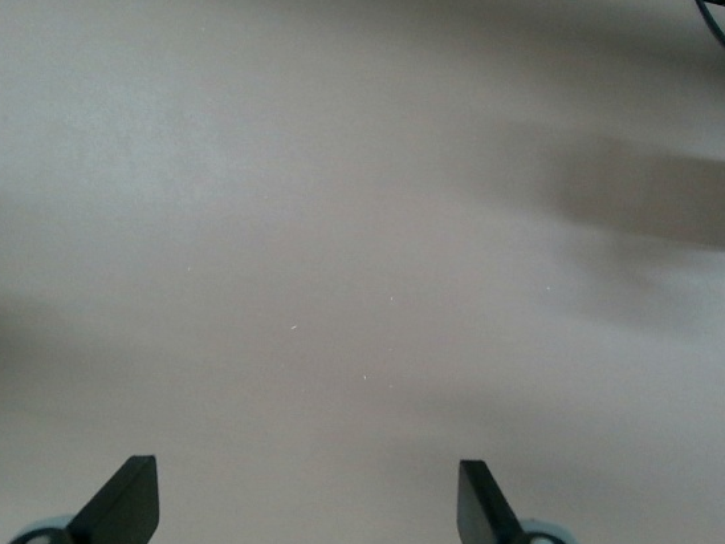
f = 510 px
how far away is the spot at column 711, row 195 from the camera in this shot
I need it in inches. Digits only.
22.7

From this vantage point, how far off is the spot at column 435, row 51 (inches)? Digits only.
21.9

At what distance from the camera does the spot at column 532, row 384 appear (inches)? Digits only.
22.7

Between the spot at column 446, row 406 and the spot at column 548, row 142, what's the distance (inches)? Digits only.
12.2

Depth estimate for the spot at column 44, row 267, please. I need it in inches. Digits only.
21.5

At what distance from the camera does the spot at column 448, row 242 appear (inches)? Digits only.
22.3

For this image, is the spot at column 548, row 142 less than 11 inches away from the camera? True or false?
False

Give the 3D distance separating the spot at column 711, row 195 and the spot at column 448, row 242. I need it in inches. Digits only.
11.7

